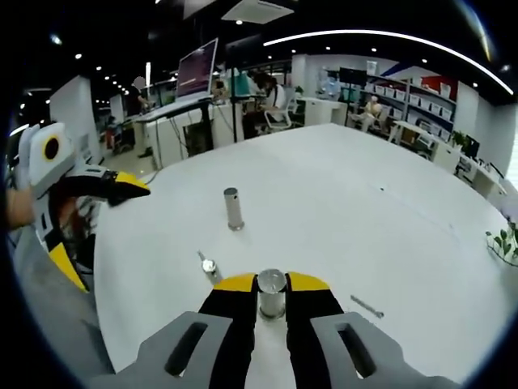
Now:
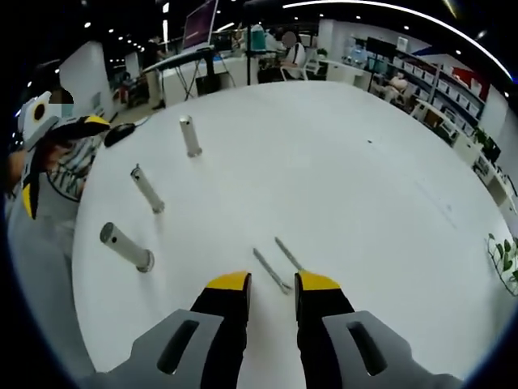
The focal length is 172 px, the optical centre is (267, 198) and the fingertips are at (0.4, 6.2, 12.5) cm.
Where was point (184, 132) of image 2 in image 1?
[227, 205]
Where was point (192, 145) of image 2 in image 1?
[235, 219]
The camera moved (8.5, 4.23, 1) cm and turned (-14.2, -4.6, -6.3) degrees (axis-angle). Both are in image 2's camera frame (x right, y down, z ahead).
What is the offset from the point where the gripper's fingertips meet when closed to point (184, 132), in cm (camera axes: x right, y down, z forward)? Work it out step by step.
Same point in image 1: (227, 205)
Lens distortion: too large to triangulate
Depth by eye ≈ 21.6 cm
Right of the camera ≈ -12.2 cm
Down from the camera ≈ -9.5 cm
From the fingertips = (right, down, depth) - fingertips = (-12.2, -9.5, 21.6) - (0.4, 6.2, 12.5) = (-12.6, -15.7, 9.1) cm
Between the fingers? no
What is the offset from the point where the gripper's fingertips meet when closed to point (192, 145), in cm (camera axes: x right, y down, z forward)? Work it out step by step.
Same point in image 1: (235, 219)
Lens distortion: too large to triangulate
Depth by eye ≈ 23.3 cm
Right of the camera ≈ -11.4 cm
Down from the camera ≈ -7.9 cm
From the fingertips = (right, down, depth) - fingertips = (-11.4, -7.9, 23.3) - (0.4, 6.2, 12.5) = (-11.8, -14.1, 10.8) cm
Between the fingers? no
